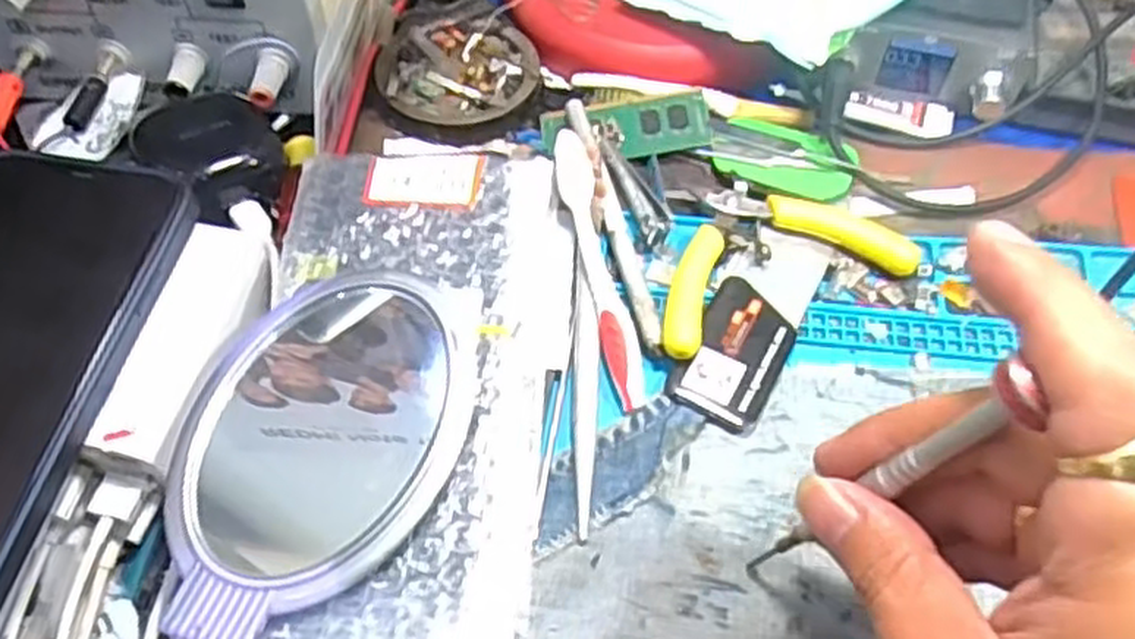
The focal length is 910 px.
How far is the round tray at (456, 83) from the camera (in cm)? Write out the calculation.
Edge pixels: (374, 75), (541, 70)
Actual span across the view ≈ 7.3 cm
Apparent span = √((541 − 374)² + (75 − 70)²) = 167 px
Distance from the camera = focal length × actual span / apparent span = 910 × 7.3 / 167 = 39.8 cm
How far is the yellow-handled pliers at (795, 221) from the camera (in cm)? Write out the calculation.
Edge pixels: (661, 347), (921, 250)
Actual span across the view ≈ 10.4 cm
Apparent span = √((921 − 661)² + (347 − 250)²) = 278 px
Distance from the camera = focal length × actual span / apparent span = 910 × 10.4 / 278 = 34.0 cm
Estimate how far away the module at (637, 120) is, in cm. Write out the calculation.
Edge pixels: (541, 143), (709, 118)
Actual span across the view ≈ 7.0 cm
Apparent span = √((709 − 541)² + (143 − 118)²) = 170 px
Distance from the camera = focal length × actual span / apparent span = 910 × 7.0 / 170 = 37.5 cm
